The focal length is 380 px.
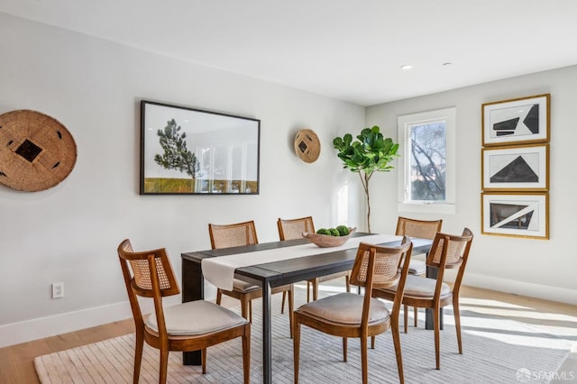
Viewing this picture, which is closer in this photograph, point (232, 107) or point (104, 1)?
point (104, 1)

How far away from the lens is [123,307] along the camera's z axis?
3326mm

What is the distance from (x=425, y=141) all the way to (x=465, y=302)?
85.8 inches

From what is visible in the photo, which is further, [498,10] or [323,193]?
[323,193]

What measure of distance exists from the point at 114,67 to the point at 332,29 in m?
1.88

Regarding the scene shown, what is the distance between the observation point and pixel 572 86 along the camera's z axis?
3.83 metres

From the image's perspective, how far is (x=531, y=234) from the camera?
409 cm

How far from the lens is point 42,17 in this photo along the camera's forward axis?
280 centimetres

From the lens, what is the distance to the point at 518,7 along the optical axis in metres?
2.63

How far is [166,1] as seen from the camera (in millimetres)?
2541

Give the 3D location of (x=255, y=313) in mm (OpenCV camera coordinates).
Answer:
(-303, 1118, 3477)

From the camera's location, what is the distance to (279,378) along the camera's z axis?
2.28 m

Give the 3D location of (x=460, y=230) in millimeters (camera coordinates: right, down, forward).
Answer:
(2131, 475, 4680)

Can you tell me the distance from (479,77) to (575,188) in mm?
1529

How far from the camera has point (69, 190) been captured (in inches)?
119

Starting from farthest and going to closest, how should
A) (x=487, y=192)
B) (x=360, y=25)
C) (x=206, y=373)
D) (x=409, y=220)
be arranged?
(x=487, y=192)
(x=409, y=220)
(x=360, y=25)
(x=206, y=373)

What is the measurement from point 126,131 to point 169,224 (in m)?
0.94

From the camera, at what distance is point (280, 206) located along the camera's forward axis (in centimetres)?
459

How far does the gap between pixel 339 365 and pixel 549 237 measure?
9.63 ft

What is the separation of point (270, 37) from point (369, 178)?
9.02ft

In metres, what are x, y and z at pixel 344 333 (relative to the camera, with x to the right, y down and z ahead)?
(0.30, 0.75, 2.00)

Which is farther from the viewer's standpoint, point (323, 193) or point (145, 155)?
point (323, 193)

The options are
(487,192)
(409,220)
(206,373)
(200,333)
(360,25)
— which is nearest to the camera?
(200,333)
